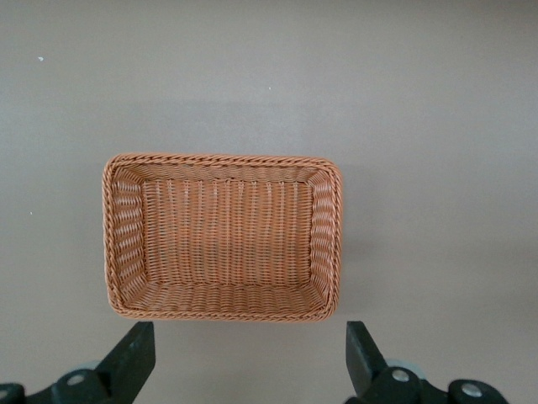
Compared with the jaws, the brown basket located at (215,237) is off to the left.
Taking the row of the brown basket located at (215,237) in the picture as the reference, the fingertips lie below it.
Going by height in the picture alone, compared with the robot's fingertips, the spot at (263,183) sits higher.
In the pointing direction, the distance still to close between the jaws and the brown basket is 36 centimeters.
